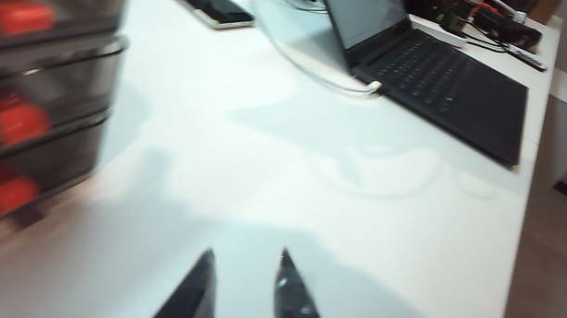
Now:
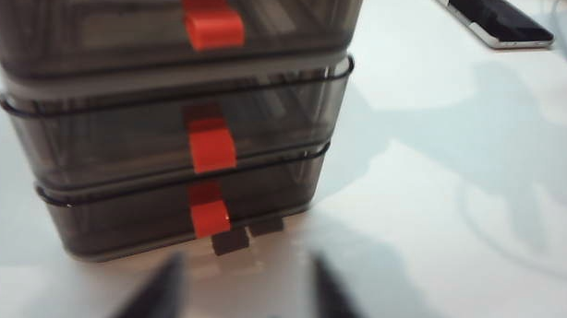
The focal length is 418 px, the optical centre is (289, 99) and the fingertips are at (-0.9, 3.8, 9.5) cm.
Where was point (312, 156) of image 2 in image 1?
[95, 124]
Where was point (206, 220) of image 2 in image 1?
[10, 198]
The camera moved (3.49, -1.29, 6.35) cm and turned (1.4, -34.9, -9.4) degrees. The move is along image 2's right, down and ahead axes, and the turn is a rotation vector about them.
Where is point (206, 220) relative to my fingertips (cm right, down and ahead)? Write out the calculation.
In image 1: (10, 198)
Lens distortion: small
With the camera's turn undone = (10, 198) rotated by (-1.4, 34.9, 9.4) degrees = (286, 171)
Shift in x = 286 - 206 = 80 px
Pixels from centre = 286 - 289 = -3 px
Depth = (focal length * move right - pixels from centre * move ahead) / shift = (418 * 3.49 - (-3) * 6.35) / 80 = (1458.82 - (-19.05)) / 80 = 1477.87 / 80 = 18.5 cm
Right of the camera = (x - centre x) * depth / focal length = (206 - 289) * 18.5 / 418 = -3.7 cm
Down from the camera = (y - centre y) * depth / focal length = (220 - 99) * 18.5 / 418 = 5.4 cm
Offset = (right, down, depth) - fingertips = (-3.7, 5.4, 18.5) - (-0.9, 3.8, 9.5) = (-2.8, 1.6, 9.0) cm
Would the fingertips close on that exact spot? no
